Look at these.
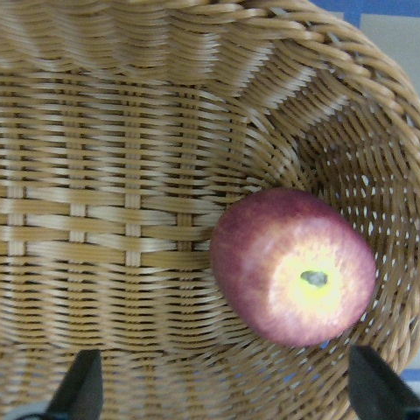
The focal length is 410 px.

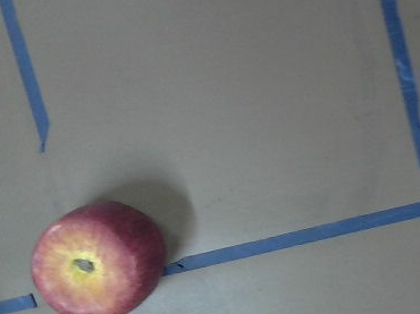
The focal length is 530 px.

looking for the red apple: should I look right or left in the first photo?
Right

